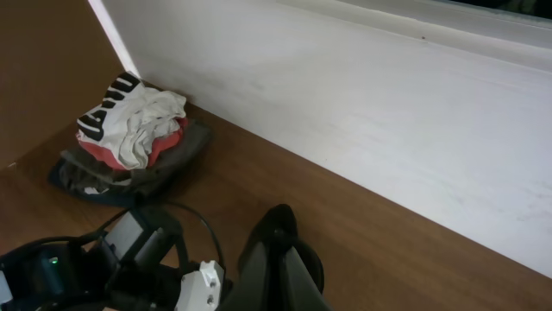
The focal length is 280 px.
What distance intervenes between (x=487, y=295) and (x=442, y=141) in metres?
0.299

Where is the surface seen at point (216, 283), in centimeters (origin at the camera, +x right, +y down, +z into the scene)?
(-7.1, 16.1, 34.7)

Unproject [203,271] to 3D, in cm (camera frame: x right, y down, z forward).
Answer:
(-9.0, 15.0, 35.7)

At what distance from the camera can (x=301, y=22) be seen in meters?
0.451

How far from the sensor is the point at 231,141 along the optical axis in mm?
750

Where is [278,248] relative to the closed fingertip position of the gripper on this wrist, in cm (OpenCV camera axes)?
(0.2, -0.6, -0.8)

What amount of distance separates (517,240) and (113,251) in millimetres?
641

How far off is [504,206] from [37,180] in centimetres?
100.5

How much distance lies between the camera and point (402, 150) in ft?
1.666

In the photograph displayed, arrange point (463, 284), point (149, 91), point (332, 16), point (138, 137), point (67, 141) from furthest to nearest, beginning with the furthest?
point (67, 141) > point (149, 91) > point (138, 137) > point (463, 284) > point (332, 16)

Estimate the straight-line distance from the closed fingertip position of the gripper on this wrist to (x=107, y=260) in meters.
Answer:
0.286

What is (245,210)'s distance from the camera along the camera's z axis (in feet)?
2.037

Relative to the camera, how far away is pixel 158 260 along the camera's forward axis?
1.058 ft

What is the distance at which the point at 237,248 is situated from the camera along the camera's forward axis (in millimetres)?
568

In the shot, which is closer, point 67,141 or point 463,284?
point 463,284

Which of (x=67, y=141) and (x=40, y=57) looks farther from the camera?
(x=67, y=141)

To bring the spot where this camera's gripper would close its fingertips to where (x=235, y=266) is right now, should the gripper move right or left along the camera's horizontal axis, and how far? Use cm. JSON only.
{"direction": "left", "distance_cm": 7.5}

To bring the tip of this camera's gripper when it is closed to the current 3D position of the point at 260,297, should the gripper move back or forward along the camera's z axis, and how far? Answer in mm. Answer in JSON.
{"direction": "back", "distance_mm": 36}

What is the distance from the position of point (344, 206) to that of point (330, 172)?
0.093 metres

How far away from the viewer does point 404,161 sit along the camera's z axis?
52.4cm

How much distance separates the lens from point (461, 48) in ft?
1.132

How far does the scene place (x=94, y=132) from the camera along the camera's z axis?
2.050 ft

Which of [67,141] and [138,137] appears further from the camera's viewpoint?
[67,141]

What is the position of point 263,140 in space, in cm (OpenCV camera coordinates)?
(-2.7, -3.8, 74.7)

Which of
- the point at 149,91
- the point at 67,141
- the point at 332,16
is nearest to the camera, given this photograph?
the point at 332,16

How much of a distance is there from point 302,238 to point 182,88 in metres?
0.550

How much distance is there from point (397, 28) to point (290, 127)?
0.326 meters
